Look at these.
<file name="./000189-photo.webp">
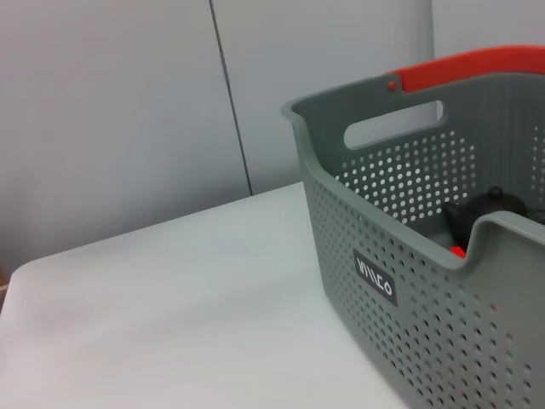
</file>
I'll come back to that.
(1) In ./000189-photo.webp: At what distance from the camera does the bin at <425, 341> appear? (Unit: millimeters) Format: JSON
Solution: {"estimate_mm": 308}
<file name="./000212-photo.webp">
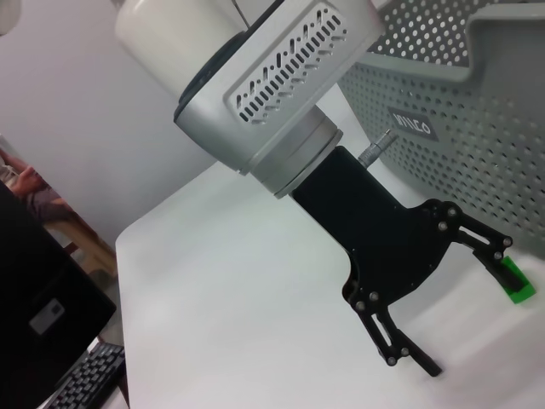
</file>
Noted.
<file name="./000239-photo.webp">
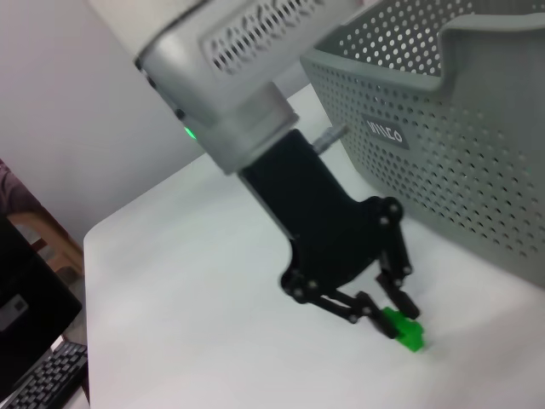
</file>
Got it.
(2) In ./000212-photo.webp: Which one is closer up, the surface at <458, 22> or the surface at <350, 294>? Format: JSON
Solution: {"estimate": "surface at <350, 294>"}
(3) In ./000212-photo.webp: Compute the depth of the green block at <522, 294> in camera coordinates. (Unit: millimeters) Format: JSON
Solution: {"estimate_mm": 333}
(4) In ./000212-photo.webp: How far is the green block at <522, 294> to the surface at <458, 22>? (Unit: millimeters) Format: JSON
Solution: {"estimate_mm": 325}
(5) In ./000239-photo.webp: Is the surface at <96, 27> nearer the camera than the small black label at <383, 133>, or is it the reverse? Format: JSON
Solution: {"estimate": "small black label at <383, 133>"}
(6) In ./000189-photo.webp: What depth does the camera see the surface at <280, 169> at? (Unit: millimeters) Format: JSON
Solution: {"estimate_mm": 846}
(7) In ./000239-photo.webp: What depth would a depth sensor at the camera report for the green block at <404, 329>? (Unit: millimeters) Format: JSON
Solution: {"estimate_mm": 328}
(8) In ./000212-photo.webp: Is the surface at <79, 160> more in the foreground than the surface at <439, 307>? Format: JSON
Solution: {"estimate": false}
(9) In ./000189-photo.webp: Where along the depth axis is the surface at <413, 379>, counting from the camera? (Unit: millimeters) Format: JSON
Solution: {"estimate_mm": 339}
